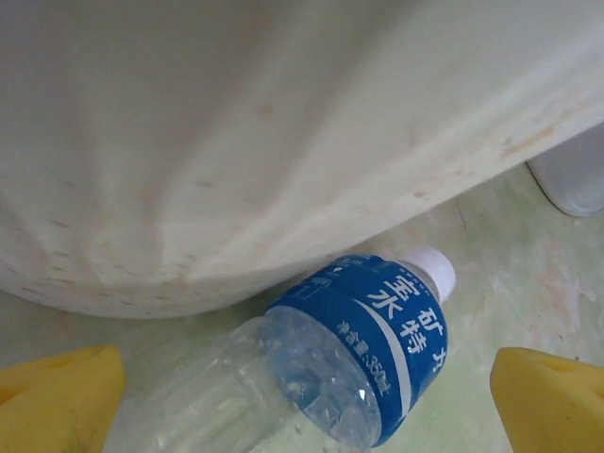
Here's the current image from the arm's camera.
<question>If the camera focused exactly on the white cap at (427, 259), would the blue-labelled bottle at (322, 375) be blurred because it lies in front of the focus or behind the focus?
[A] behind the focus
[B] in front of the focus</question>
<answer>B</answer>
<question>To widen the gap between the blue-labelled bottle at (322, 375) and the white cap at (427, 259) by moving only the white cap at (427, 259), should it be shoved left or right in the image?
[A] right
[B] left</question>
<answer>A</answer>
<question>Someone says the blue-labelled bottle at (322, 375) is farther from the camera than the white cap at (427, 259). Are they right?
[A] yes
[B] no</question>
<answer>B</answer>
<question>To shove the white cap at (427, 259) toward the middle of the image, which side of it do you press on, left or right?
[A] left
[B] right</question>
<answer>B</answer>
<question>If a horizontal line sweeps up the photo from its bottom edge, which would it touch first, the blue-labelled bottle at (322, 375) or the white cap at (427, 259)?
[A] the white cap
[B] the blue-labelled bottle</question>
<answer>B</answer>
